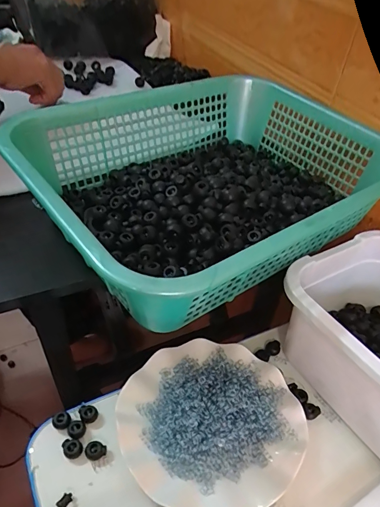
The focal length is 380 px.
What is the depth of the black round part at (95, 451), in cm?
36.9
